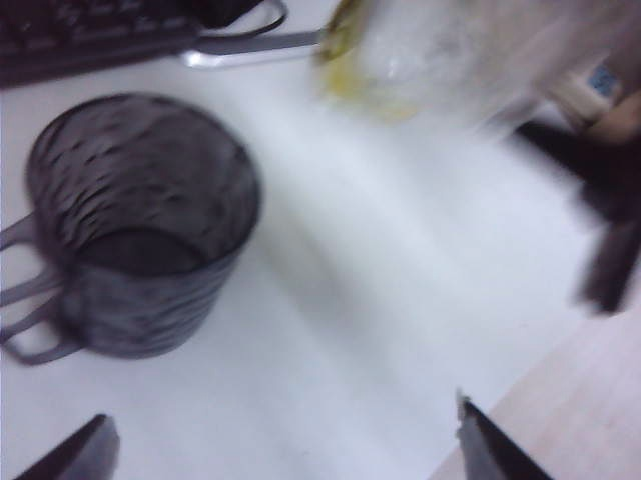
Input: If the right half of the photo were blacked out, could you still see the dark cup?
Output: yes
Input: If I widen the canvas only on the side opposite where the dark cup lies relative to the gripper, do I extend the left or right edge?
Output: right
